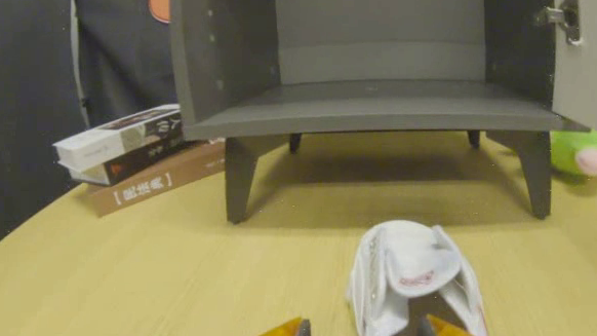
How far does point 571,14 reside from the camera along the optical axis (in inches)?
6.86

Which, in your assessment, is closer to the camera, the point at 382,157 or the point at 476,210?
the point at 476,210

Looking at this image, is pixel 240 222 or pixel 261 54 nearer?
pixel 240 222

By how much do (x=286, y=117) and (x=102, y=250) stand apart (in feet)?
0.98

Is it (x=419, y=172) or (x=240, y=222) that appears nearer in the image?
(x=240, y=222)

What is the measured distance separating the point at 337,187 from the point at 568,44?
0.33 m

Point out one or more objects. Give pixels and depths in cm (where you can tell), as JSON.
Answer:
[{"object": "grey shoe cabinet", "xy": [374, 106], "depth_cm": 29.8}, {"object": "hinge", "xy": [566, 13], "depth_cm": 18.1}, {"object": "white shoe", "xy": [405, 332]}, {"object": "wooden bench", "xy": [103, 301], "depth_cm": 26.5}]

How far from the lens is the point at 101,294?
276 mm

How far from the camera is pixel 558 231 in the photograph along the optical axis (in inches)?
10.39

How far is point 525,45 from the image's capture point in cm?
29.6

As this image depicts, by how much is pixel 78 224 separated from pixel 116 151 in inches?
5.71

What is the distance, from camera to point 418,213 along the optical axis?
347 millimetres

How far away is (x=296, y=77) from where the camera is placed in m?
0.55

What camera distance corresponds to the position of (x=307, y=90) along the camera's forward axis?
0.44 meters

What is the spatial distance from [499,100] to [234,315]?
0.34 m

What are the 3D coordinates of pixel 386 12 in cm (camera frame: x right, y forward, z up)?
(12.2, 45.6, 27.8)

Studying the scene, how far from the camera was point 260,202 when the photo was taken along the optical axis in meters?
0.43

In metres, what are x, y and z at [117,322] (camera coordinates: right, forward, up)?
(-0.168, 0.236, -0.145)
